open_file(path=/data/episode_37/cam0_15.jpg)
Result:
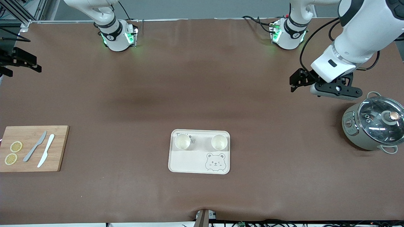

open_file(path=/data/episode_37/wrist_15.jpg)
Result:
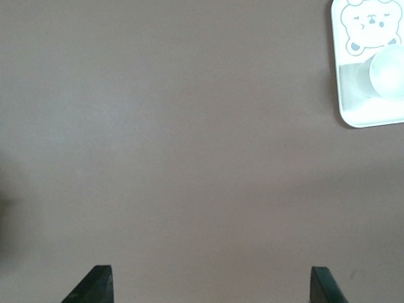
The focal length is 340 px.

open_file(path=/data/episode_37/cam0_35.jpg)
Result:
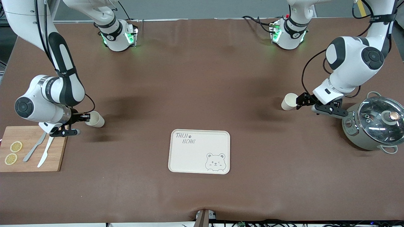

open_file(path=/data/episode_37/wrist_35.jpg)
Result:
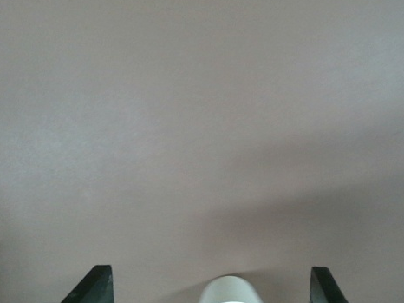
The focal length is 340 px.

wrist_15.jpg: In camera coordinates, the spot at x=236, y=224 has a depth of 56.1 cm.
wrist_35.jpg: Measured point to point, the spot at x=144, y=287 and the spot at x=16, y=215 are 15.2 cm apart.
